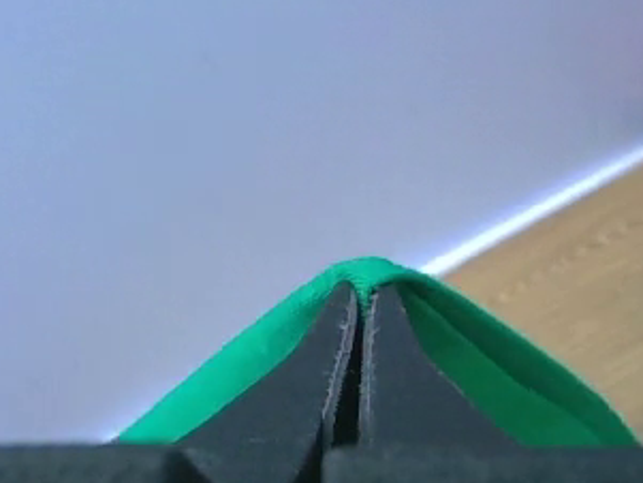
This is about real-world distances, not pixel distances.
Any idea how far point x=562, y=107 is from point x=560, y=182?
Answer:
9.0 centimetres
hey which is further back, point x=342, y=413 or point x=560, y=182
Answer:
Point x=560, y=182
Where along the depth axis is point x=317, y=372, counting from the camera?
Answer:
10.4 centimetres
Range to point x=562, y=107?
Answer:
74.9 centimetres
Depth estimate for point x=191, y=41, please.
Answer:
67.2 centimetres
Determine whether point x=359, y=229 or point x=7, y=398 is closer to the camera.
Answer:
Point x=359, y=229
